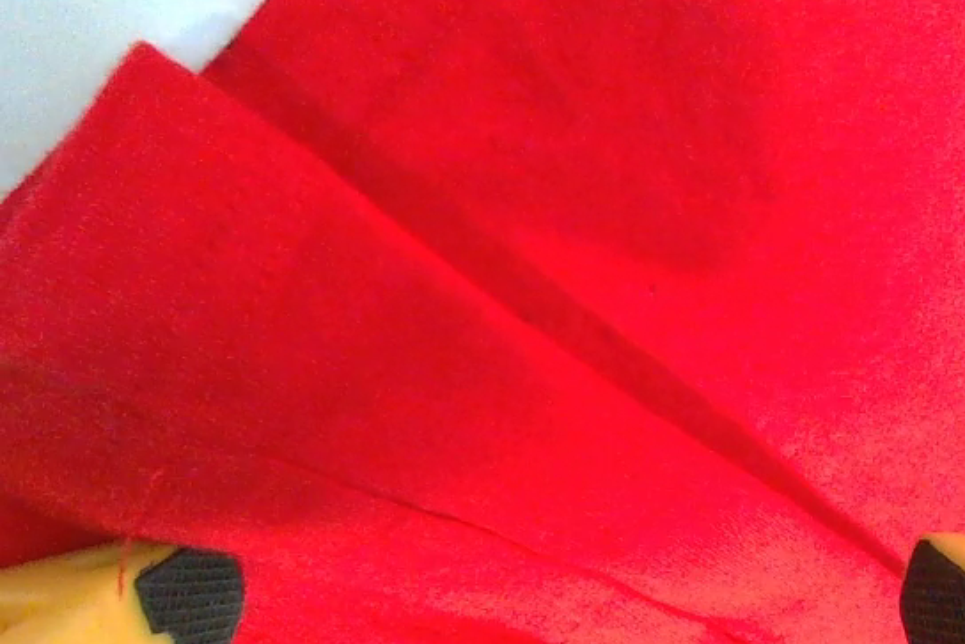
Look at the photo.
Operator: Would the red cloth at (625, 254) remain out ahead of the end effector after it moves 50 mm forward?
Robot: No
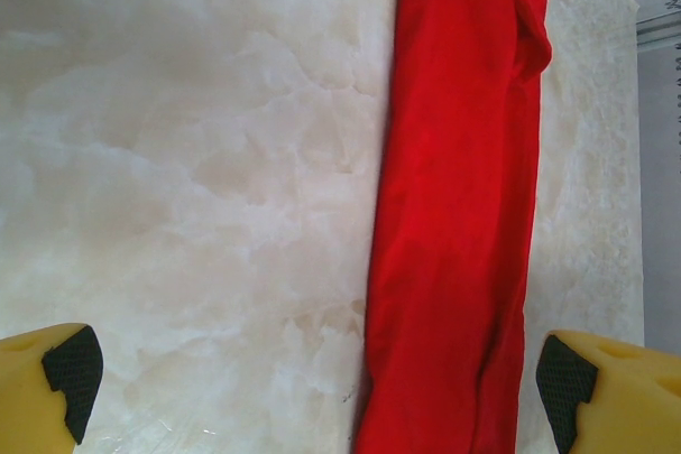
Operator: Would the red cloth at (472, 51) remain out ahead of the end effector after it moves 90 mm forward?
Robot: Yes
